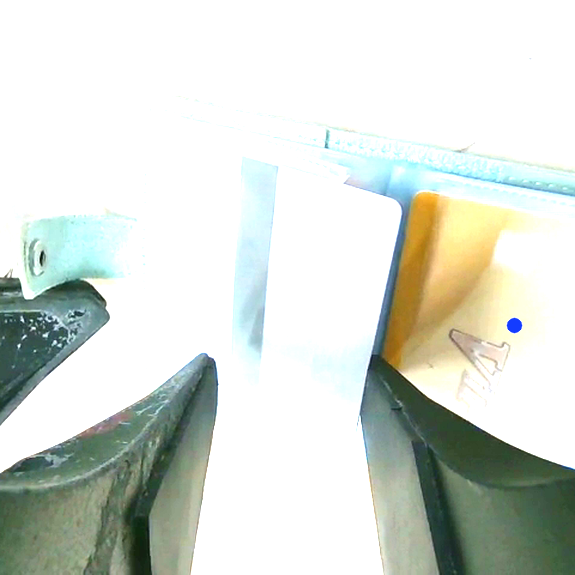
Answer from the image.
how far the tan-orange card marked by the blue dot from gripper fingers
approximately 62mm
